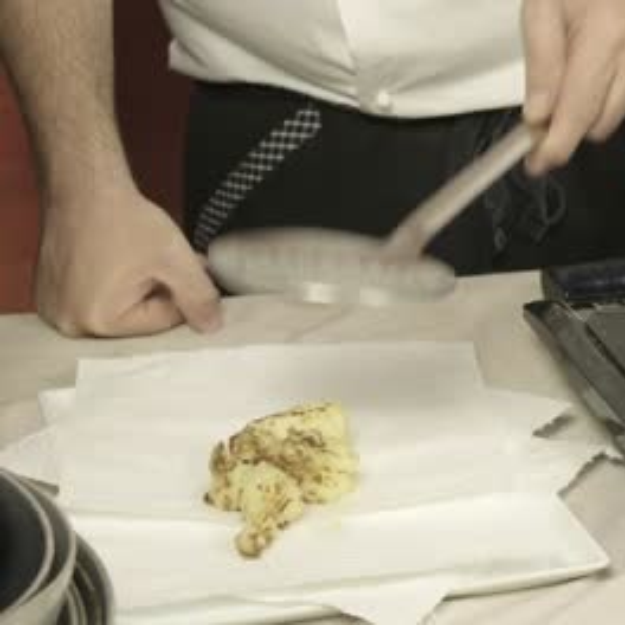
Judge whether the surface at <522, 491> lies more than 3 feet away from the camera. Return a boolean.
Answer: True
How far apart are the spoon handle near <458, 192> and the surface at <72, 443> in real space, point to point? Round it. Reply in plain English.
Answer: Straight-line distance, the spoon handle near <458, 192> to the surface at <72, 443>: 1 foot.
Say the depth of the spoon handle near <458, 192>. Round it. Use a full sentence.
Answer: Along the camera's viewing axis, the spoon handle near <458, 192> is 6 feet out.
Of the surface at <287, 249> and the surface at <311, 178>, which is a longer way from the camera? Use a full sentence.
Answer: From the camera's viewpoint, the farther of the surface at <287, 249> and the surface at <311, 178> is the surface at <311, 178>.
What depth does the camera see the slotted spoon at? Round it. Tell me briefly.
Answer: The depth at the slotted spoon is 5 feet.
Checking: how far is the surface at <72, 443> from my camera right now? Round it. Use a full sentence.
Answer: In this image, the depth of the surface at <72, 443> is roughly 6 feet.
How far back from the lens is the cooked cauliflower? Round it. Use a full sentence.
Answer: Seen from the camera, the cooked cauliflower lies at a depth of 5 feet.
